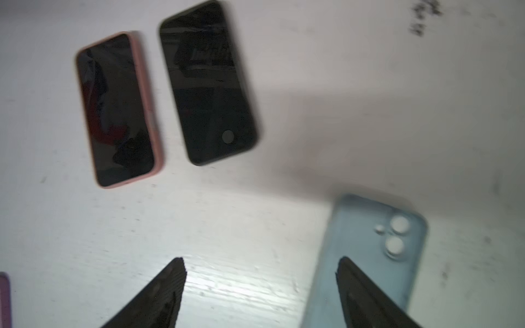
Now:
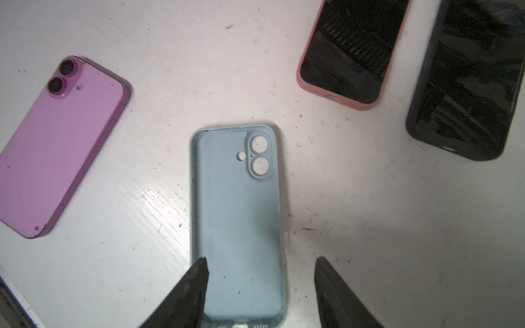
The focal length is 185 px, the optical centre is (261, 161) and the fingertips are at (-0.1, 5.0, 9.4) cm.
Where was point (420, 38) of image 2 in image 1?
[167, 87]
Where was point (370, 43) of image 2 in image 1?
[130, 123]
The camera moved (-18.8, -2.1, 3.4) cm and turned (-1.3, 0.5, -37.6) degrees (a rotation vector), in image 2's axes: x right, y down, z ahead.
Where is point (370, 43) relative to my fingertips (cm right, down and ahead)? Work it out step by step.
Same point in image 1: (130, 123)
Lens distortion: small
Corrected for the turn = (130, 123) rotated by (1.3, -0.5, 37.6) degrees = (179, 45)
Parallax in x = 179 - 370 = -191 px
Pixels from centre = 179 - 261 = -82 px
Depth = (focal length * move right - pixels from centre * move ahead) / parallax = (185 * (-18.8) - (-82) * 3.4) / (-191) = (-3478 - (-278.8)) / (-191) = -3199.2 / (-191) = 16.7 cm
Right of the camera: about 9.9 cm
Down from the camera: about -10.0 cm
Offset = (right, down, depth) - fingertips = (9.9, -10.0, 16.7) - (-0.1, 5.0, 9.4) = (10.0, -15.0, 7.3) cm
Would the fingertips close on that exact spot? no
